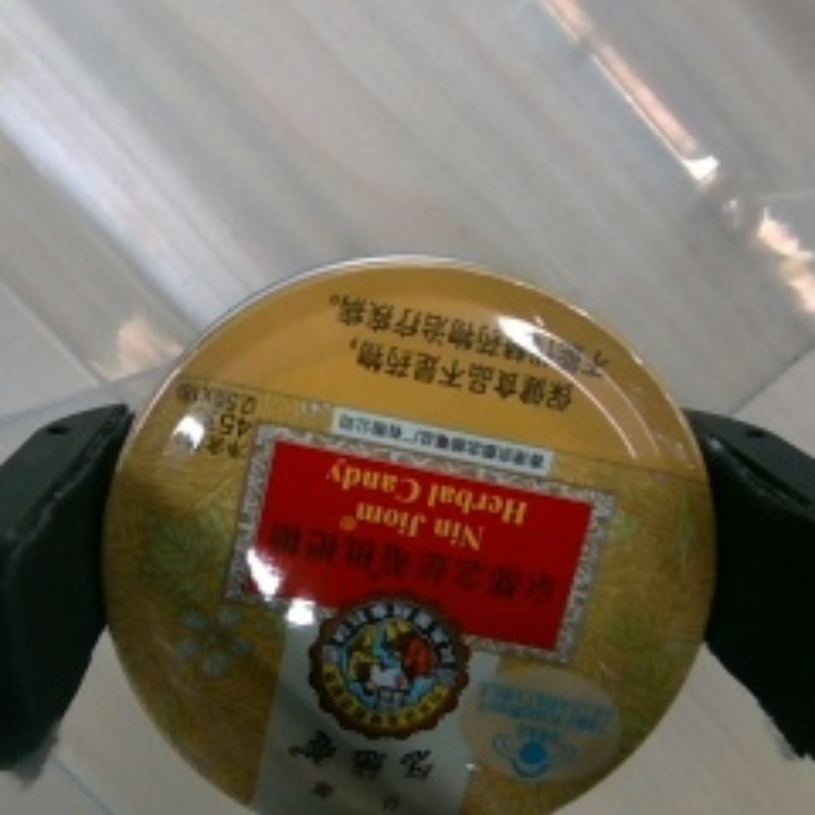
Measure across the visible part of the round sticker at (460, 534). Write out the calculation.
Physical size ≈ 6.0 cm
Edge pixels: (106, 534), (711, 534)
Size in pixels = 711 - 106 = 605 px
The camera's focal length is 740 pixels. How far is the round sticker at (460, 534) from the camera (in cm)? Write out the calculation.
Distance from the camera = focal length × physical size / size in pixels = 740 × 6.0 / 605 = 7.3 cm
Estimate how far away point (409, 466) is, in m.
0.070
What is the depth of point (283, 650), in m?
0.073
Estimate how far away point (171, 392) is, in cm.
7.0
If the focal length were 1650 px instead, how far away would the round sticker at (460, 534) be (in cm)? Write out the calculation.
Distance from the camera = focal length × physical size / size in pixels = 1650 × 6.0 / 605 = 16.4 cm
